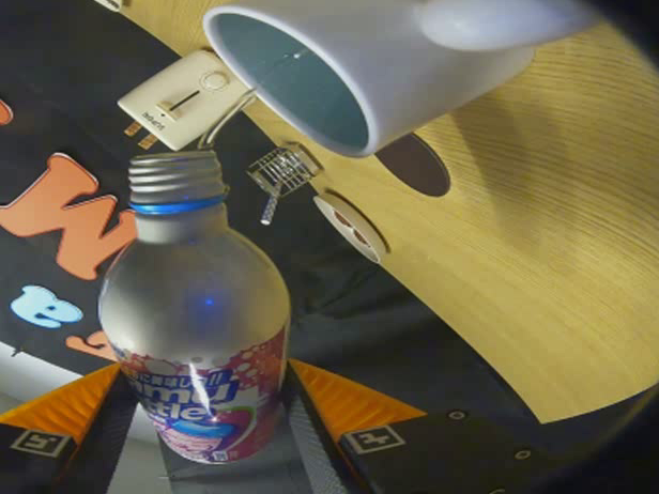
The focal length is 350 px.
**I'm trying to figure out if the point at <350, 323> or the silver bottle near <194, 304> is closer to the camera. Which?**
The silver bottle near <194, 304>.

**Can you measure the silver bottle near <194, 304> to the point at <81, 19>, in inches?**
31.7 inches.

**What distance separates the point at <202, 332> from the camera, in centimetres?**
8.9 centimetres.

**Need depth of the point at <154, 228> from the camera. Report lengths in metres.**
0.087 metres.

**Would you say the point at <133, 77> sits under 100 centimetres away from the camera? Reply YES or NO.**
YES.

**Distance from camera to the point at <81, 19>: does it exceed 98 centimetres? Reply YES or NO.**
NO.

